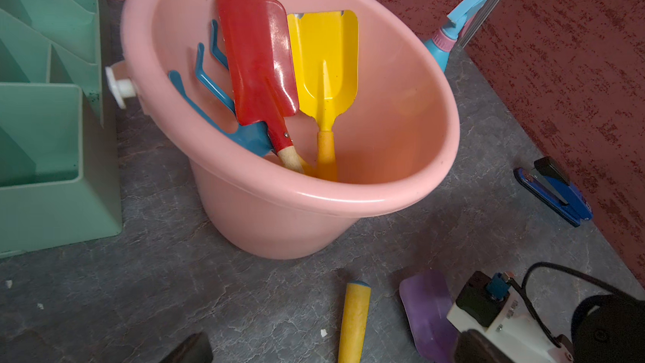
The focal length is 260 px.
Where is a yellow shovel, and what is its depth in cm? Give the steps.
Location: (325, 45)
Edge pixels: (299, 98), (355, 94)
Apparent size = sqrt((355 - 299)**2 + (98 - 94)**2) = 56 px
Real size ~ 5.7 cm
Depth = focal length * real size / apparent size = 260 * 5.7 / 56 = 26.5 cm
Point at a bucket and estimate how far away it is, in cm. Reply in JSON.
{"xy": [401, 131], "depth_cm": 22.6}
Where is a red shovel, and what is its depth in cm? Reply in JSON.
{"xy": [253, 19], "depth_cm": 21.0}
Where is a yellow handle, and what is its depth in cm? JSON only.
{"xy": [358, 289], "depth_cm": 25.9}
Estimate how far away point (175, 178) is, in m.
0.28
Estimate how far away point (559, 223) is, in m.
0.51
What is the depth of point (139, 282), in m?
0.23
